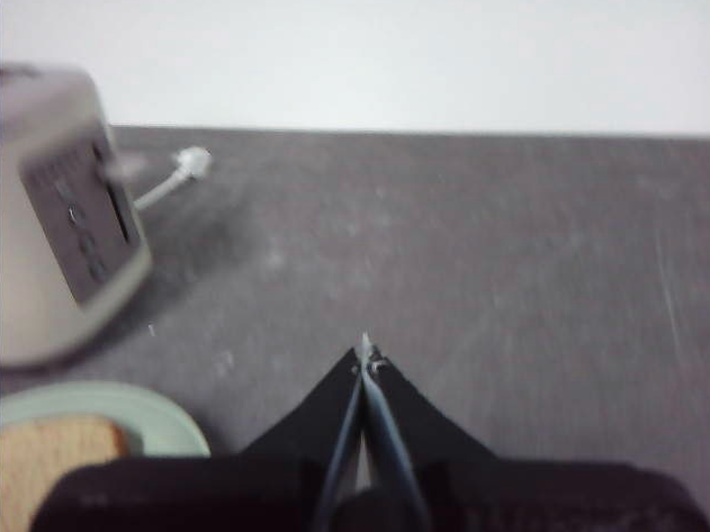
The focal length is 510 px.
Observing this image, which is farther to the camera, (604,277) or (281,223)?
(281,223)

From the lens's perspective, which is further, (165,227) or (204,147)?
(204,147)

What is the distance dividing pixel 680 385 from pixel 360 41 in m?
0.565

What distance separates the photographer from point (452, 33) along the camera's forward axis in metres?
0.661

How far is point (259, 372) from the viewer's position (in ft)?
1.168

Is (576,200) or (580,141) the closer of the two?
(576,200)

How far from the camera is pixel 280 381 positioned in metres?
0.349

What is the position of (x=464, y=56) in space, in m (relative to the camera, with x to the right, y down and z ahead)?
(0.145, -0.279, 0.674)

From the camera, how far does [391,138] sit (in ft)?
2.378

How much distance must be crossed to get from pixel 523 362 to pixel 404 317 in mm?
94

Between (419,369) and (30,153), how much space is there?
0.275 m

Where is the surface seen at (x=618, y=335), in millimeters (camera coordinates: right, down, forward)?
(190, 50, 365)

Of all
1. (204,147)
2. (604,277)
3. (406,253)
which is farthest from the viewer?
(204,147)

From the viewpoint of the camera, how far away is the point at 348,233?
50.9 cm

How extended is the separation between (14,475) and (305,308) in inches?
8.37

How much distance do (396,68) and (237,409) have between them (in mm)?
536

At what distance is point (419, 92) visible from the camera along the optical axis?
710 mm

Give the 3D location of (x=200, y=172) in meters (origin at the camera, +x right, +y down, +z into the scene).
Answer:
(-0.193, -0.117, 0.640)

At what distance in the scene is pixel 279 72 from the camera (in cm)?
73.2

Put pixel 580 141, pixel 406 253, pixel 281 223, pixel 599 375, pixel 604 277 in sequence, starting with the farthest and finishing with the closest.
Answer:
pixel 580 141, pixel 281 223, pixel 406 253, pixel 604 277, pixel 599 375

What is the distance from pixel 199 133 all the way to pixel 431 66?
360mm

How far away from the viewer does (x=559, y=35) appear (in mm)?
638

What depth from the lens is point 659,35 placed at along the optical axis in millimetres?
614
